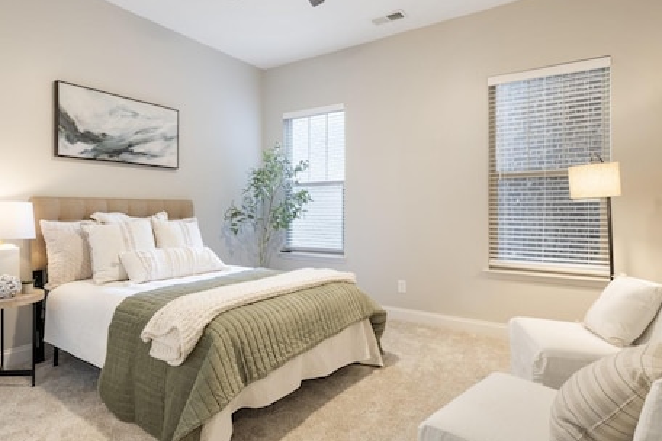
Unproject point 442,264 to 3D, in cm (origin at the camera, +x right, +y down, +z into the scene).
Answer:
(101, 40, 399)

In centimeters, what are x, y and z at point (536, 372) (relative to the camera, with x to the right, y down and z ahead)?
(103, 77, 227)

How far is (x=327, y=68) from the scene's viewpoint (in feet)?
15.0

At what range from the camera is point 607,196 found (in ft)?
9.49

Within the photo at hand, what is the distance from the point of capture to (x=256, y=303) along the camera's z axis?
225 centimetres

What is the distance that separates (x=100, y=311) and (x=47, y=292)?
762 millimetres

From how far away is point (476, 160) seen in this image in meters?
3.80

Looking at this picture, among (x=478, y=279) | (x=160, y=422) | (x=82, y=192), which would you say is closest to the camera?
(x=160, y=422)

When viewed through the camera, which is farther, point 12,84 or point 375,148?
point 375,148

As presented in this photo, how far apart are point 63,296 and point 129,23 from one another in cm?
241

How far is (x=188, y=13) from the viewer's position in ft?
11.6

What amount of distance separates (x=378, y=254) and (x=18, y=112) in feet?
10.9

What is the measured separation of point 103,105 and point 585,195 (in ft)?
12.1

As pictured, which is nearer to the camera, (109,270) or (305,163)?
(109,270)

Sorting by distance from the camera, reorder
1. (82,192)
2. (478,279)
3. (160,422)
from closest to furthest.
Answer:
(160,422)
(82,192)
(478,279)

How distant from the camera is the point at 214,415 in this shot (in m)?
1.78

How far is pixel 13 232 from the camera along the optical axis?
2.37 metres

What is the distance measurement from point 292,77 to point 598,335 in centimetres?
382

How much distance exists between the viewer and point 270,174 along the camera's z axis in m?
4.60

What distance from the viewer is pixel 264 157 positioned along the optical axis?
4677 millimetres

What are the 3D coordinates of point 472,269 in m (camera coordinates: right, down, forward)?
(1.23, 0.42, 3.85)

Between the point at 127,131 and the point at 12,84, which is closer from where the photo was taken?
the point at 12,84

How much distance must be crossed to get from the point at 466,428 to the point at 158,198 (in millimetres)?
3312
